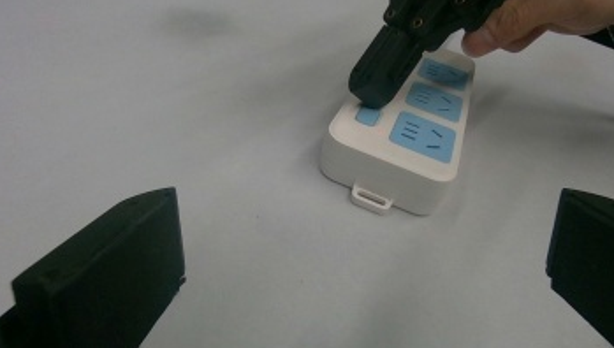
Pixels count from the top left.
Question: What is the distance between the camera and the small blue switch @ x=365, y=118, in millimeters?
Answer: 211 mm

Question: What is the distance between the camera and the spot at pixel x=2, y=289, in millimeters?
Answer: 148 mm

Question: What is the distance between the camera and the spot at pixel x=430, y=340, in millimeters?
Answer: 156 mm

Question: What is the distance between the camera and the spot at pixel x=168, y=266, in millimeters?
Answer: 86 mm

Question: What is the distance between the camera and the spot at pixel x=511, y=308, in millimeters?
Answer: 172 mm

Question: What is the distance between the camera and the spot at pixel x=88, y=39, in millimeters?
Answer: 282 mm

